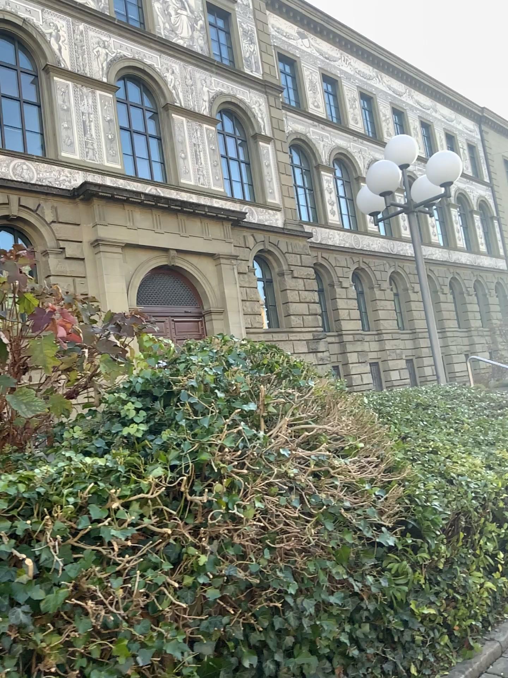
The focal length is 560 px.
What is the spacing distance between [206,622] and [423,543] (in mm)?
1625

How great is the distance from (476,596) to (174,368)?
7.17 ft

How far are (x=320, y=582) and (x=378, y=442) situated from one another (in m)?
1.01

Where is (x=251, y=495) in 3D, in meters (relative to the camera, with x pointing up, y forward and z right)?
(-0.71, 2.46, -0.01)

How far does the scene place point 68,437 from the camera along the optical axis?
259cm

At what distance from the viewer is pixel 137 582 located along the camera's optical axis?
1961 mm

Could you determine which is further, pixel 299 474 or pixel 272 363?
pixel 272 363

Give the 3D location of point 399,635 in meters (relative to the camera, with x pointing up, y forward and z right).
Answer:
(-1.57, 2.90, 0.76)

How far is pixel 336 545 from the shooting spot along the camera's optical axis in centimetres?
274

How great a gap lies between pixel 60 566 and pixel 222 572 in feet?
2.12

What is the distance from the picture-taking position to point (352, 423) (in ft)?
10.6

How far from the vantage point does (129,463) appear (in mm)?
2395

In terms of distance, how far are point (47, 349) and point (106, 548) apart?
3.94 feet

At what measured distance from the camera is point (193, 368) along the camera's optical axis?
288 cm

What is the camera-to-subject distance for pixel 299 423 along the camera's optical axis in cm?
300

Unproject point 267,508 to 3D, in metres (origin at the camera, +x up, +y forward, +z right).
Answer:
(-0.78, 2.48, 0.06)

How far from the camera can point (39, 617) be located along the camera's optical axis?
1763 mm

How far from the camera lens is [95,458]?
7.47 ft

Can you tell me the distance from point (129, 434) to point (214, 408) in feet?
1.34
